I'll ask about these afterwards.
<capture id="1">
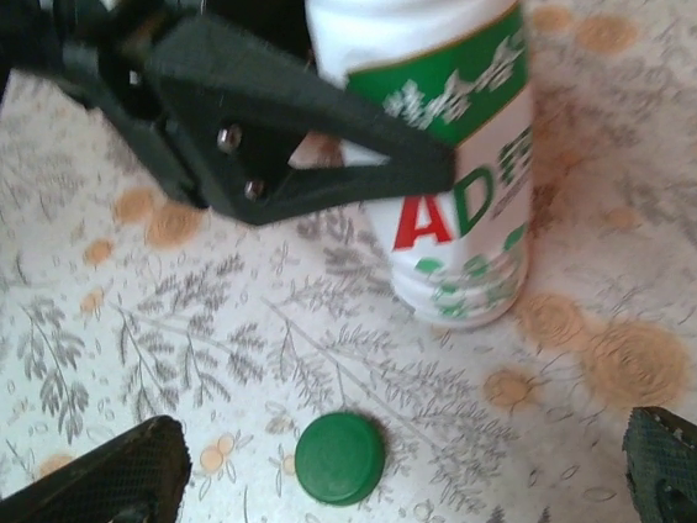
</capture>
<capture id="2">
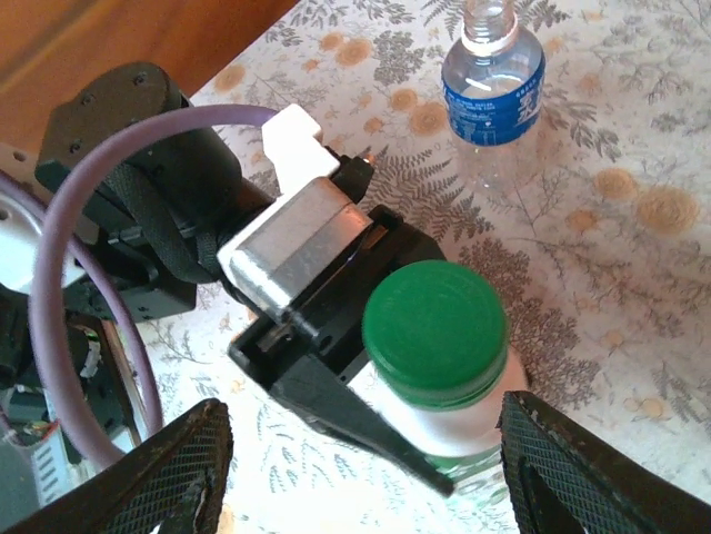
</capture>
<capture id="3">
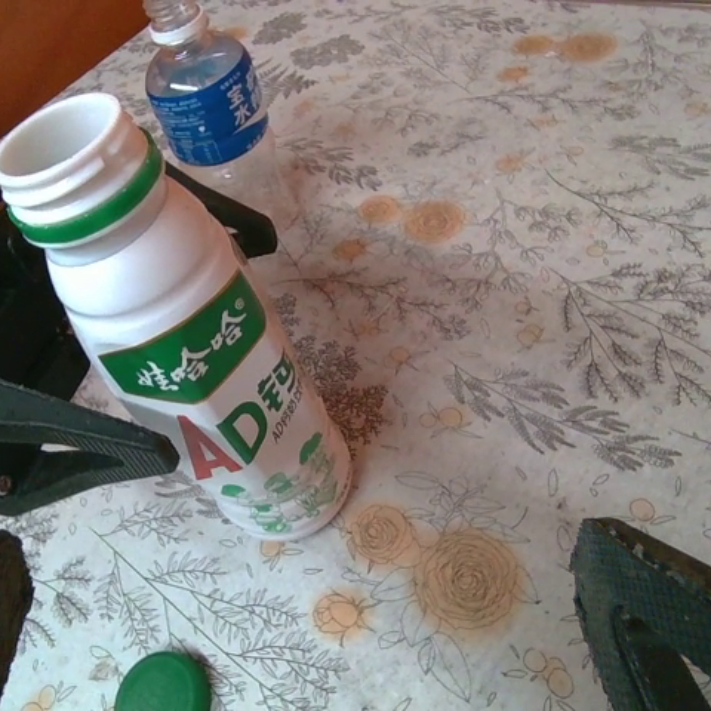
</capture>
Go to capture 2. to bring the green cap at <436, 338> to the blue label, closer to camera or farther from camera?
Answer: farther
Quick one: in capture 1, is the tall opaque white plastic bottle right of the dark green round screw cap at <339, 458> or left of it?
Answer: right
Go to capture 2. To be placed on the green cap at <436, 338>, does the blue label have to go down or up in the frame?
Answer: down
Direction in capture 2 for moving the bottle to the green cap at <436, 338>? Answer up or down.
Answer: down
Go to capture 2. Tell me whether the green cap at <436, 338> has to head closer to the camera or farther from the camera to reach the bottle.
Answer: farther
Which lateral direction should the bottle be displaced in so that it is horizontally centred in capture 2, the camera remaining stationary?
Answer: left
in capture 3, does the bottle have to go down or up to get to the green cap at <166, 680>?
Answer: down
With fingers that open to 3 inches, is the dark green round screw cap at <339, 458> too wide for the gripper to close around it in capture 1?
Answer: No
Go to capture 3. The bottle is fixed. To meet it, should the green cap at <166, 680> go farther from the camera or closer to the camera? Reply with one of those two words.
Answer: closer
